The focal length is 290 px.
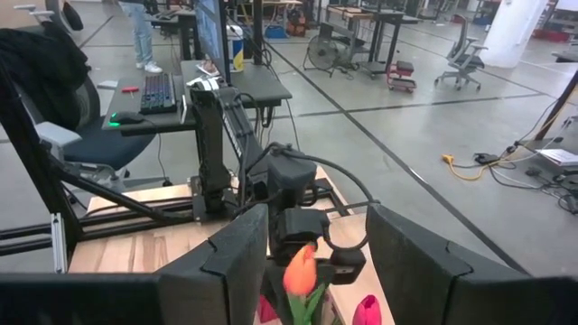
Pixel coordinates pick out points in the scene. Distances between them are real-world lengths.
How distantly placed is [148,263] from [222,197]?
25.2 cm

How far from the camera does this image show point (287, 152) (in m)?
0.419

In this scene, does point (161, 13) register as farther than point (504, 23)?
No

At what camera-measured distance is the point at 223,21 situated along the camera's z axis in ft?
3.163

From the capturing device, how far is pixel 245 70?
61.30 inches

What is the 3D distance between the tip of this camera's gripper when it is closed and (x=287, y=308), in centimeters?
27.6

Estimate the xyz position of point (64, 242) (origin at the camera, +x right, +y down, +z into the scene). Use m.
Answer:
(-0.537, 0.187, 0.692)

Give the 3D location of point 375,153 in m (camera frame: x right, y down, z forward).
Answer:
(0.823, -0.105, 2.832)

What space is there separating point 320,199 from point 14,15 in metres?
1.922

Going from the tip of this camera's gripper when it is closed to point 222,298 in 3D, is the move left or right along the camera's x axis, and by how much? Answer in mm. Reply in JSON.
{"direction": "left", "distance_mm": 24}

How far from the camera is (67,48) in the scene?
63.44 inches

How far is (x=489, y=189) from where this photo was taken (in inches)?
96.83

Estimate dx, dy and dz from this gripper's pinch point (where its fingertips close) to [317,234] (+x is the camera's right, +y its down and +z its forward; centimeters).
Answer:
(2.4, 7.0, 25.8)

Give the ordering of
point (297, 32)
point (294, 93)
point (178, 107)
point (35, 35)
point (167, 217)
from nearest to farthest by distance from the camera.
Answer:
point (167, 217)
point (178, 107)
point (35, 35)
point (294, 93)
point (297, 32)

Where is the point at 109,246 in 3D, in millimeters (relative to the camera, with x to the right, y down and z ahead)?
(-465, 212, 752)

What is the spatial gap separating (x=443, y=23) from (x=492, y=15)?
2.419ft

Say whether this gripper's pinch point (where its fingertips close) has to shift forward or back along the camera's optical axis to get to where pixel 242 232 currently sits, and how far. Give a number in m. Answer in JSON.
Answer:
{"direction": "back", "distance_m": 0.029}

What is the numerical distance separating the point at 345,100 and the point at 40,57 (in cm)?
308.6

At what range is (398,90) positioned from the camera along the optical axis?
4.194 meters

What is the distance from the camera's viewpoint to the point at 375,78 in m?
4.578

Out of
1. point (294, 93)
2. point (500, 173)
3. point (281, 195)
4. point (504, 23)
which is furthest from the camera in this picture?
point (504, 23)

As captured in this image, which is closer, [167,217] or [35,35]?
[167,217]

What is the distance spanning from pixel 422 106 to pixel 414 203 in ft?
6.603

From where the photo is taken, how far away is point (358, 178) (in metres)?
2.495

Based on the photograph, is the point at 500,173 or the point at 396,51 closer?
the point at 500,173

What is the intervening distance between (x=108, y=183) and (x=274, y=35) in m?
5.069

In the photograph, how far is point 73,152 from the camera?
1.578m
